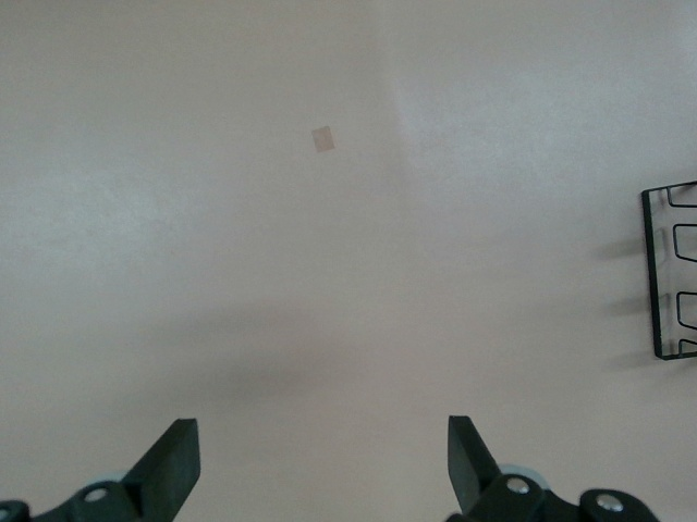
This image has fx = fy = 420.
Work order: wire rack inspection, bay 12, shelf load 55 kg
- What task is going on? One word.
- Unclear
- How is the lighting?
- The light is soft and a bit dim, with faint shadows on the pale surface.
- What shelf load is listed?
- 55 kg
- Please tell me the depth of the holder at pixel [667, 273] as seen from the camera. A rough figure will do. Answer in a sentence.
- The camera is 54 cm from the holder at pixel [667, 273].
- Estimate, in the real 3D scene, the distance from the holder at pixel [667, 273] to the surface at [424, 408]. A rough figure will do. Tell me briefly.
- Best guess: 36 cm.
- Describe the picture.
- Two dark gripper fingers reach in over a mostly bare pale surface with a small beige square and a black wire rack cut off at the right edge.
